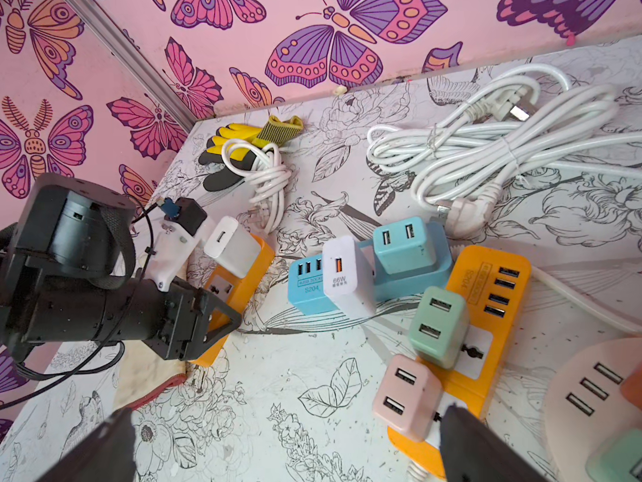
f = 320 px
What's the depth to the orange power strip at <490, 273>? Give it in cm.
24.6
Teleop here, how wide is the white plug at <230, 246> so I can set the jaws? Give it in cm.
6.0
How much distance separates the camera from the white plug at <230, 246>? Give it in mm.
353
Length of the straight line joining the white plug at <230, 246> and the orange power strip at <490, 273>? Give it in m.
0.245
